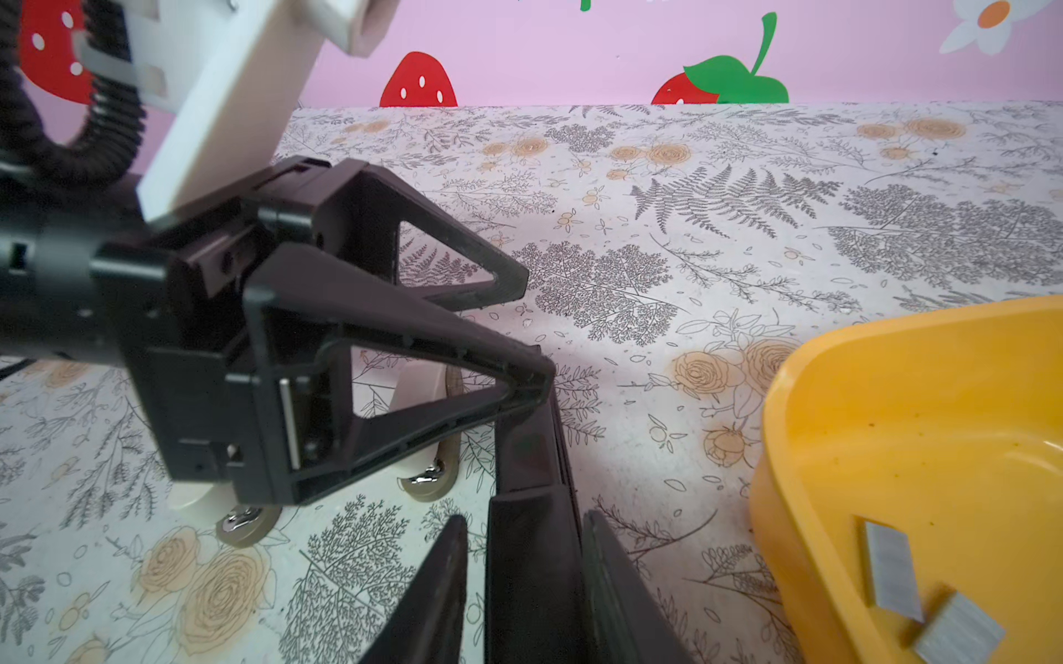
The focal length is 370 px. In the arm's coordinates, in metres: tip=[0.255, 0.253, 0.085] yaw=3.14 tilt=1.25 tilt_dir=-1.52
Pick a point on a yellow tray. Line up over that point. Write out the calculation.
Yellow tray: pixel (913, 411)
Where the gripper would land: (528, 549)
Offset right in the image ≈ 0.158 m
Offset up in the image ≈ 0.053 m
Image right, in the arm's axes = (cos(yaw), sin(yaw)) = (cos(3.14), sin(3.14)) = (-1.000, 0.002)
Image up, in the arm's axes = (-sin(yaw), cos(yaw)) = (-0.002, -1.000)
Move = offset right * image right + offset up * image up = 0.158 * (-1.000, 0.002) + 0.053 * (-0.002, -1.000) = (-0.158, -0.053) m
New position = tip + move = (0.255, 0.253) + (-0.158, -0.053) = (0.097, 0.200) m
Length of the move = sqrt((-0.158)^2 + (-0.053)^2) = 0.167 m
Lined up already (within 0.02 m)? 0.167 >= 0.02, so no
